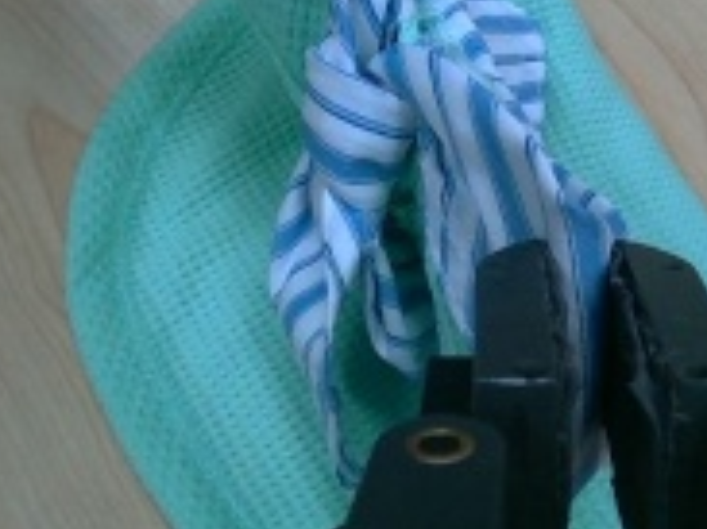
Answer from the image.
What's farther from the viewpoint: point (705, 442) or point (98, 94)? point (98, 94)
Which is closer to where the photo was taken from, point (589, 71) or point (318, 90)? point (318, 90)
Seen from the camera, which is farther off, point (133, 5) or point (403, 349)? point (133, 5)
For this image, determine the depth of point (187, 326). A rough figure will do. 17 centimetres
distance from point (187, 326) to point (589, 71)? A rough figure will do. 10 centimetres
